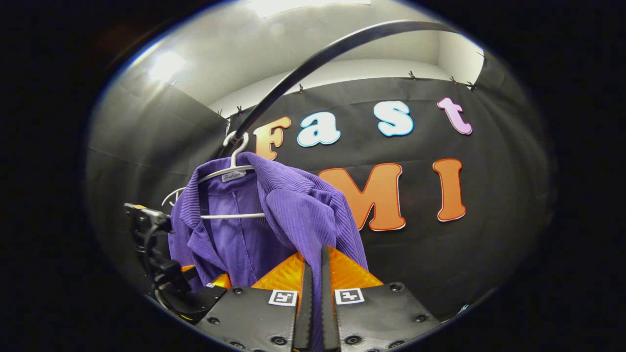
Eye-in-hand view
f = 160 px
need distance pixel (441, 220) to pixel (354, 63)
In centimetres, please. Just about 229 cm.
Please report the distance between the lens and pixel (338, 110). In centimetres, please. 82 cm, roughly.
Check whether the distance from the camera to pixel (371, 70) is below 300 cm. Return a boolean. True
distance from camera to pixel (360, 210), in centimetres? About 65 cm.
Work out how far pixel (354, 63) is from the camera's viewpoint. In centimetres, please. Roughly 154 cm.
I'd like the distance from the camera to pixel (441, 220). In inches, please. Its depth is about 20 in.
